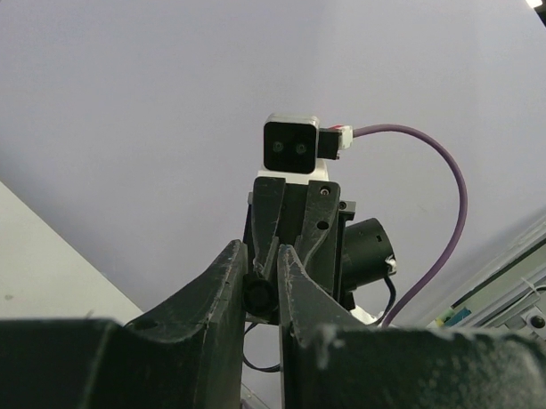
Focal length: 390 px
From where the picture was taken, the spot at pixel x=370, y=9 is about 647 mm away.
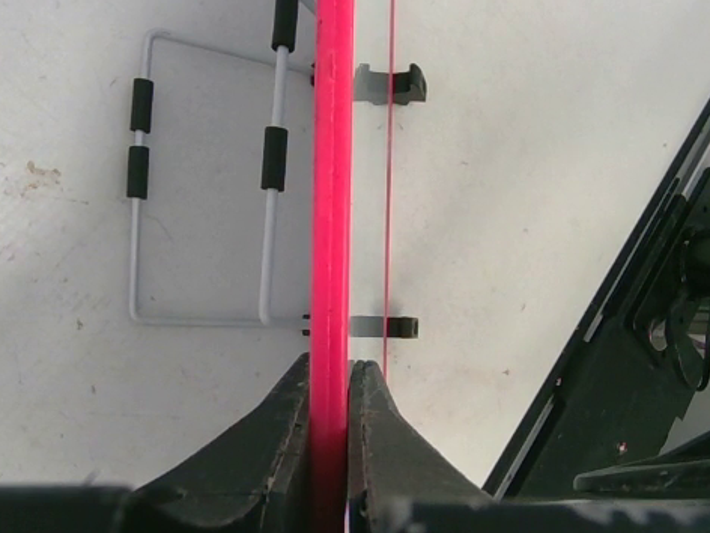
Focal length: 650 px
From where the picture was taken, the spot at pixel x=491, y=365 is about 472 mm away.
